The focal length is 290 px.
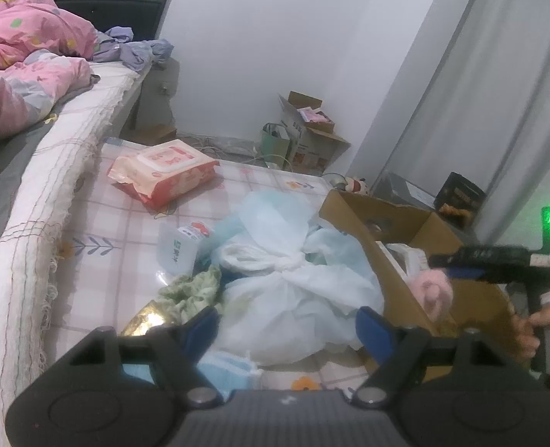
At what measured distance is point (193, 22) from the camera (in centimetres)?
141.6

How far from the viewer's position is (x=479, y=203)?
104.4 cm

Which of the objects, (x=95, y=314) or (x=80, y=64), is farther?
(x=80, y=64)

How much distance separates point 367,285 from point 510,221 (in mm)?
1276

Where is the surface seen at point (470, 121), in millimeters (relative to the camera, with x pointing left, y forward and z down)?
(-1087, 1249, -597)

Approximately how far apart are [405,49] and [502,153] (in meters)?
0.81

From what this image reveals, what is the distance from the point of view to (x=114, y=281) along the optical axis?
301 mm

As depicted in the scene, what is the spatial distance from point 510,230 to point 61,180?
1.55m

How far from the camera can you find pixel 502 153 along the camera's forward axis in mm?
1083

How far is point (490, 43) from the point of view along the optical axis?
104.7cm

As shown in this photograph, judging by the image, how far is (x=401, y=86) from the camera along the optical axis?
1448mm

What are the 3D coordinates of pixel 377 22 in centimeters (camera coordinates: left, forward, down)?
(-67.1, 148.0, -137.9)

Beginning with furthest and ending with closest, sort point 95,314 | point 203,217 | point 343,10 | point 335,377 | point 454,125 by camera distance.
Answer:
point 343,10 > point 454,125 > point 203,217 > point 335,377 > point 95,314

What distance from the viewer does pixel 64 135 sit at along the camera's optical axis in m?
0.41

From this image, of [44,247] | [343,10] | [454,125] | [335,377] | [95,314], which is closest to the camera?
[44,247]

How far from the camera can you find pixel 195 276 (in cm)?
33.2

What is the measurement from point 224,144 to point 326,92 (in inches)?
33.68

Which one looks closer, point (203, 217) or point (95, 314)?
point (95, 314)

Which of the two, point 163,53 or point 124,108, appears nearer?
point 124,108

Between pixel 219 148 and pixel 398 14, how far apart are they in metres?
1.50

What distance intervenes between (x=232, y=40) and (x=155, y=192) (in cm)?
163.6

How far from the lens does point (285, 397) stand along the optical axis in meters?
0.06

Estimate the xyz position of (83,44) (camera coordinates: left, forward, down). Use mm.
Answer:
(956, 958, -903)
